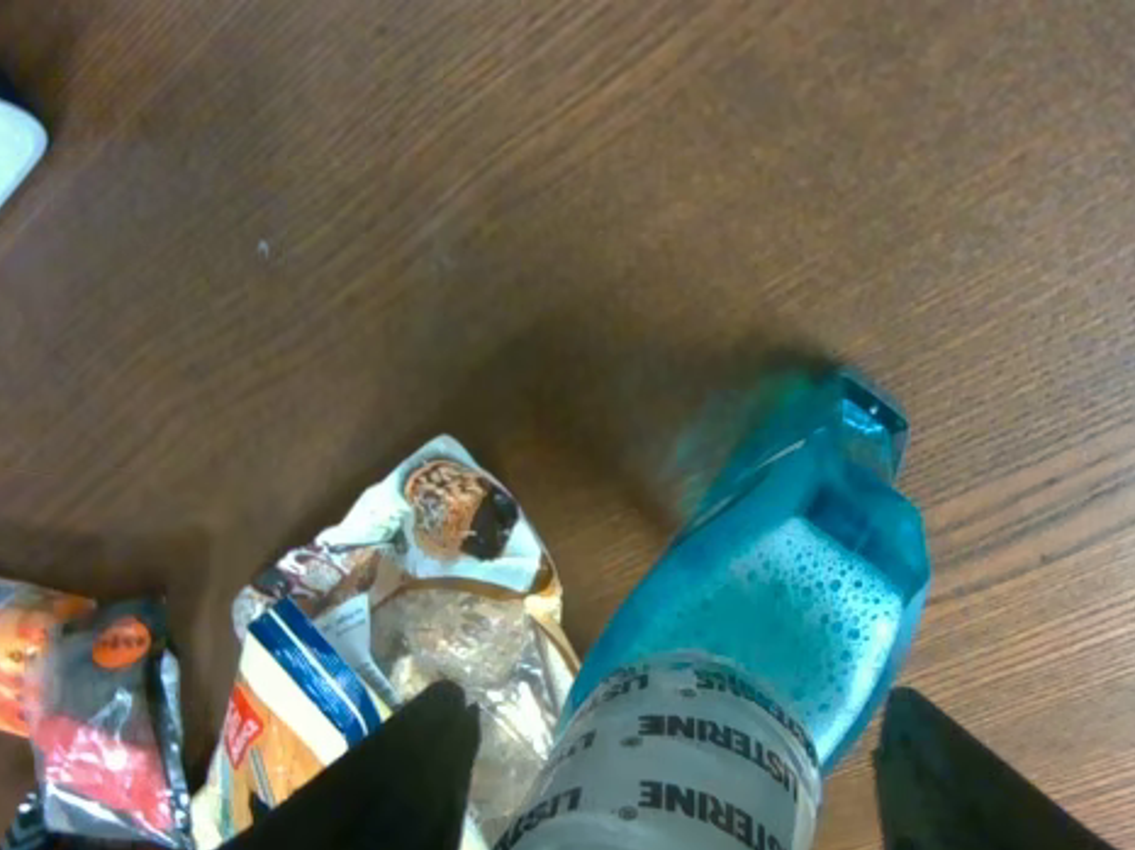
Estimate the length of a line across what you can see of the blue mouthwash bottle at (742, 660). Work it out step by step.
True span ≈ 4.2 cm
Edges: (624, 602), (865, 720)
Span in the image = sqrt((865 - 624)^2 + (720 - 602)^2) = 268 px
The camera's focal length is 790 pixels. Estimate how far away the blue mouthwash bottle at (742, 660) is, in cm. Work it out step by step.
Depth = focal length * true span / span in the image = 790 * 4.2 / 268 = 12.4 cm
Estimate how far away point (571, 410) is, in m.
0.251
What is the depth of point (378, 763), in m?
0.072
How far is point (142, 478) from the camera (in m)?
0.304
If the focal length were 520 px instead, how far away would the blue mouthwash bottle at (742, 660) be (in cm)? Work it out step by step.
Depth = focal length * true span / span in the image = 520 * 4.2 / 268 = 8.1 cm
